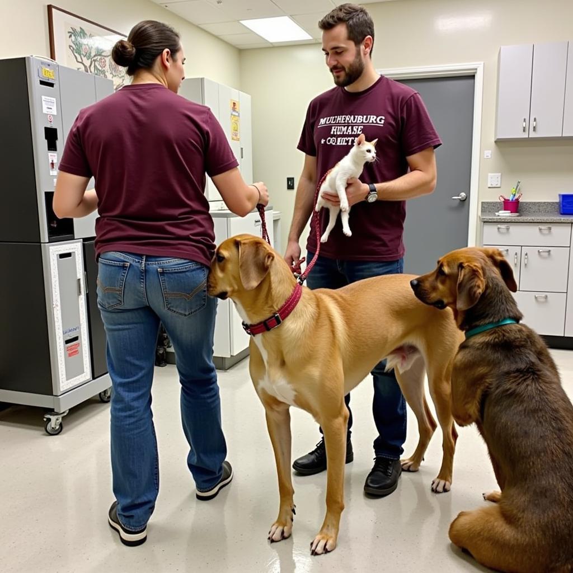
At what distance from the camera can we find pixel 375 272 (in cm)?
221

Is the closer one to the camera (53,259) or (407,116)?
(407,116)

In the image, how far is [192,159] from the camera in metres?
1.78

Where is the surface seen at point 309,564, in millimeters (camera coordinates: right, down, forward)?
(77, 917, 1832)

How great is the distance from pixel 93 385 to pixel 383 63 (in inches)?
144

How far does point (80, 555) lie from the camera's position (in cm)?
190

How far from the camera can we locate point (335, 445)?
1832 mm

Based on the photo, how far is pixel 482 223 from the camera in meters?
4.33

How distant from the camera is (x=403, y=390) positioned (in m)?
2.38

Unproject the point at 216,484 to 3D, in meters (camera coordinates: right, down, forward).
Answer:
(-0.29, 0.80, 2.26)

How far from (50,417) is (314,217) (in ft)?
5.69

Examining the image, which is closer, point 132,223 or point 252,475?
point 132,223

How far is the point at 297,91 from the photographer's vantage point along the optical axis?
6395 millimetres

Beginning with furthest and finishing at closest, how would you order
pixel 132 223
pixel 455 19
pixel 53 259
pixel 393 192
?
pixel 455 19 → pixel 53 259 → pixel 393 192 → pixel 132 223

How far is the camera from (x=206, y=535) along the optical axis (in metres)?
2.00

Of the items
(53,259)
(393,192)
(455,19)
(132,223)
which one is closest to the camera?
(132,223)

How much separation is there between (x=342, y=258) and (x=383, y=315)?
0.35 metres

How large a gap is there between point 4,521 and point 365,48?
2256 mm

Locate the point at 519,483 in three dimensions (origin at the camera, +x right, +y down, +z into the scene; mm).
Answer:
(681, 577, 1623)

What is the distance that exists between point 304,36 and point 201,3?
58.9 inches

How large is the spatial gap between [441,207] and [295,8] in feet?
7.36

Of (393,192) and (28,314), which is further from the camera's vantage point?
(28,314)

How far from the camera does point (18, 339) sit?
9.52ft
